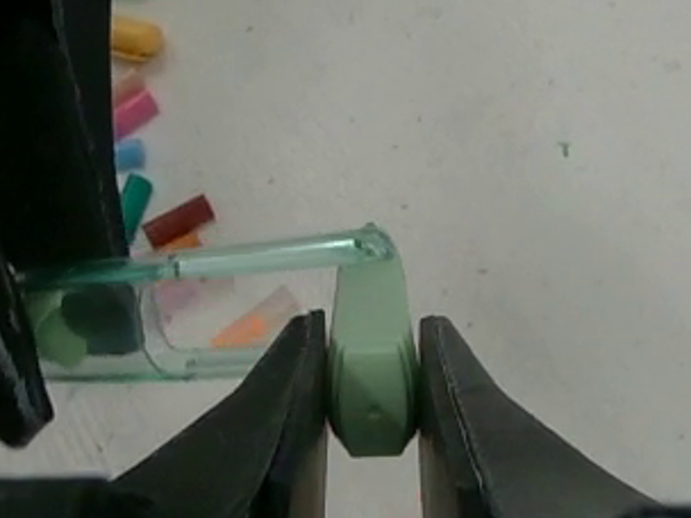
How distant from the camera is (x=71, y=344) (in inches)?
6.64

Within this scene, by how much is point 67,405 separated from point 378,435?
27.0cm

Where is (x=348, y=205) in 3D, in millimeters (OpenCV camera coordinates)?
(2, -24, 393)

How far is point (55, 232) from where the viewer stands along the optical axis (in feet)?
0.572

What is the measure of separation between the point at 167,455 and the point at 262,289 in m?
0.294

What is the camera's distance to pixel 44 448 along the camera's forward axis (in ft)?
1.211

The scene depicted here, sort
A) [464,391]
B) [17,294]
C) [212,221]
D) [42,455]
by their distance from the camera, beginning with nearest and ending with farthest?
1. [464,391]
2. [17,294]
3. [42,455]
4. [212,221]

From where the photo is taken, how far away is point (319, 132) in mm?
405

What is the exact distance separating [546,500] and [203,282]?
32.1 cm

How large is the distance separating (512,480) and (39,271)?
12.1 cm

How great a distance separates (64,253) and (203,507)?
11.1 centimetres

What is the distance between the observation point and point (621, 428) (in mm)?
356

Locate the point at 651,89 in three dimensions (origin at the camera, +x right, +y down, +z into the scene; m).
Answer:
(0.141, -0.078, 0.402)

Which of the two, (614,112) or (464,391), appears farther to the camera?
(614,112)

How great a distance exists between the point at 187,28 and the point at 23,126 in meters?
0.276

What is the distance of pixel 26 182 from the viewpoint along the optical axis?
17.2cm

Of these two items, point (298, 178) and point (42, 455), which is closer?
point (42, 455)

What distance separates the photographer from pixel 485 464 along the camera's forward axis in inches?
3.36

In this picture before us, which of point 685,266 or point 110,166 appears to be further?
point 685,266

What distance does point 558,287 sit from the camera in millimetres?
376

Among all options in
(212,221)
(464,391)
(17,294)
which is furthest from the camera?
(212,221)

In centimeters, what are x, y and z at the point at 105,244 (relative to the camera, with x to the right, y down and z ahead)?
(-4.6, -0.3, 17.4)

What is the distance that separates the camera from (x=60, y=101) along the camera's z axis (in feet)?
0.528
